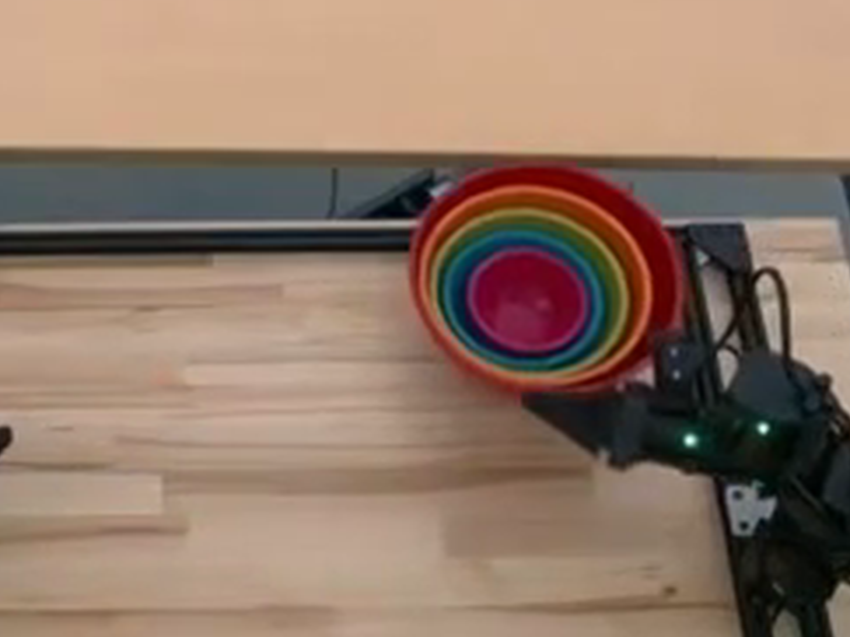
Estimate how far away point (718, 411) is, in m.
0.904
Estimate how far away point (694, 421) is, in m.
0.900
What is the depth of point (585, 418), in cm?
92.4
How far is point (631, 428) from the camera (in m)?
0.851
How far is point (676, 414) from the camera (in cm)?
90.5
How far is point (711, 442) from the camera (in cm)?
89.4
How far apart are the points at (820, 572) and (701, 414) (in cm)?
17.5
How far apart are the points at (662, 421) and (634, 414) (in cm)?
7.0
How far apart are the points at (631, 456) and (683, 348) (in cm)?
10.3
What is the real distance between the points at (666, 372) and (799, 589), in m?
0.233
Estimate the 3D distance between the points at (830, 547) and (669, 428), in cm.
16.0
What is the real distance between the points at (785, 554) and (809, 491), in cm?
9.6
